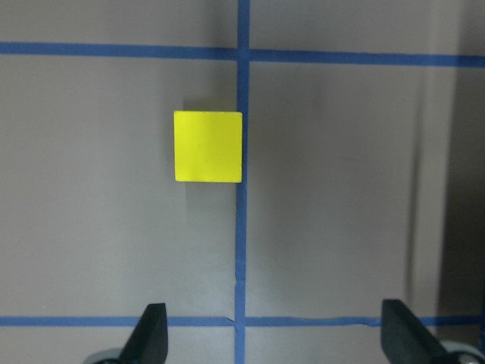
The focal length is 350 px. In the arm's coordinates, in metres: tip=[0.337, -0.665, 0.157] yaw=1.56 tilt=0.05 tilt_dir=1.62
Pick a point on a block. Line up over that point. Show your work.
Block: pixel (208, 136)
Going straight down, the gripper lands at: (251, 227)
Gap right in the image ≈ -0.034 m
Gap up in the image ≈ 0.081 m
Image right, in the arm's axes = (cos(yaw), sin(yaw)) = (cos(1.56), sin(1.56)) = (0.011, 1.000)
Image up, in the arm's axes = (-sin(yaw), cos(yaw)) = (-1.000, 0.011)
Move = gap right * image right + gap up * image up = -0.034 * (0.011, 1.000) + 0.081 * (-1.000, 0.011) = (-0.081, -0.033) m
New position = tip + move = (0.337, -0.665) + (-0.081, -0.033) = (0.256, -0.698) m
Length of the move = sqrt((-0.081)^2 + (-0.033)^2) = 0.087 m
Lined up to begin with (within 0.02 m)? 0.087 >= 0.02, so no
